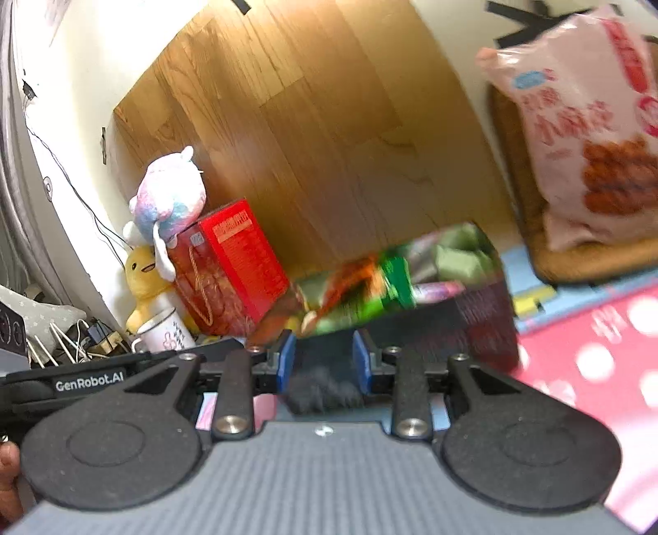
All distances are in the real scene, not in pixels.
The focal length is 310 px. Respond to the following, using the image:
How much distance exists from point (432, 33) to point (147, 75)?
1.700 feet

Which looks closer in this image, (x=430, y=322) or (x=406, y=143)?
(x=430, y=322)

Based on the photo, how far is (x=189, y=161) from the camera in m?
0.473

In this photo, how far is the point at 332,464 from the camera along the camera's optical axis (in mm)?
46

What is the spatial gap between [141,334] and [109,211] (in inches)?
18.44

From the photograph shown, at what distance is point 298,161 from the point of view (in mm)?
423

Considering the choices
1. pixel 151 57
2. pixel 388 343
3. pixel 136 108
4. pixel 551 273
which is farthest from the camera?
pixel 136 108

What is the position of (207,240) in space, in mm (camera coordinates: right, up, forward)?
(-160, 36, 401)

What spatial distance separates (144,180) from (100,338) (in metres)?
0.541

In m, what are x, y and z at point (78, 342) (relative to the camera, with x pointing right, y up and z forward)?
(-0.696, -0.217, 0.647)

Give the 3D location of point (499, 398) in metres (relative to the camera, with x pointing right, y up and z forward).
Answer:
(0.042, -0.031, 0.059)

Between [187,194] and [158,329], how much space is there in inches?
9.16

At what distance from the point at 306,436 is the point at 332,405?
0.192 metres

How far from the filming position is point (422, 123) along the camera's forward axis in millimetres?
328

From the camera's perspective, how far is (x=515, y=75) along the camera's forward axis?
0.734 feet

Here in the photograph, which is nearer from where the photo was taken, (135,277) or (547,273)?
(547,273)

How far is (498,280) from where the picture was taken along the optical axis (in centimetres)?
15.8

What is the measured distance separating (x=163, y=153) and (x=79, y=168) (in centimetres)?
41.7

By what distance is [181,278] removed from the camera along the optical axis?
0.482 m

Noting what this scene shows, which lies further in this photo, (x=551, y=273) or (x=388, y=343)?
(x=551, y=273)

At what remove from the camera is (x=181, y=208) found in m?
0.443

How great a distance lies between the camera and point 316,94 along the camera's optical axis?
360mm

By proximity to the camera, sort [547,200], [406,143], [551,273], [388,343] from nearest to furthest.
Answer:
[388,343] < [551,273] < [547,200] < [406,143]
